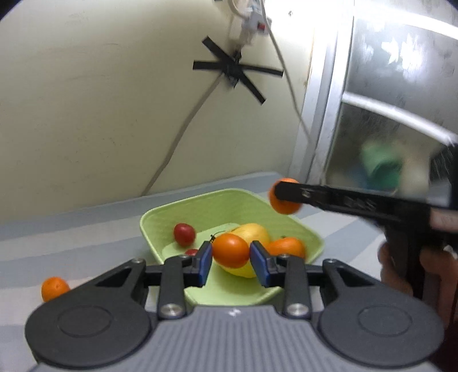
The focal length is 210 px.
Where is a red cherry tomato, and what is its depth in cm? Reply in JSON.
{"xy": [185, 235], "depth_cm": 26.1}
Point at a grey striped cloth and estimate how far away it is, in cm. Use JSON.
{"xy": [71, 243], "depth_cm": 24.2}
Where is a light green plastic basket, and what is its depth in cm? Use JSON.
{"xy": [183, 210], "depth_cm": 28.3}
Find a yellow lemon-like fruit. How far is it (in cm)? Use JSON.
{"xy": [255, 232], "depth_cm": 21.7}
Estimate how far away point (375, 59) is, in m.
0.371
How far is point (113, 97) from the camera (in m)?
0.285
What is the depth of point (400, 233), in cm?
11.2
